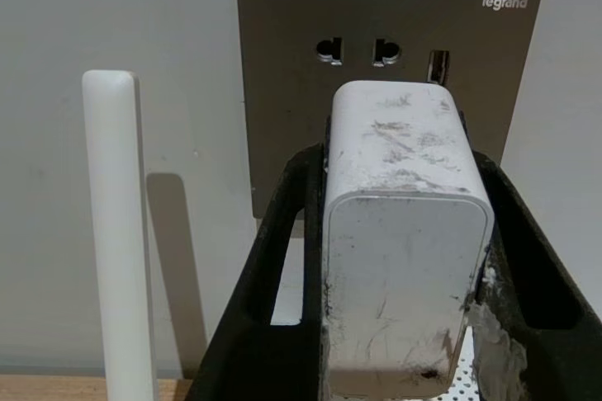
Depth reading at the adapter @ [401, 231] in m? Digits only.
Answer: 0.095
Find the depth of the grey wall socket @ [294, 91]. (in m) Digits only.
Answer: 0.164
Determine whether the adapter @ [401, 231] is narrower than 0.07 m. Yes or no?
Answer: yes
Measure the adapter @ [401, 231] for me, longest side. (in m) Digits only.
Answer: 0.071
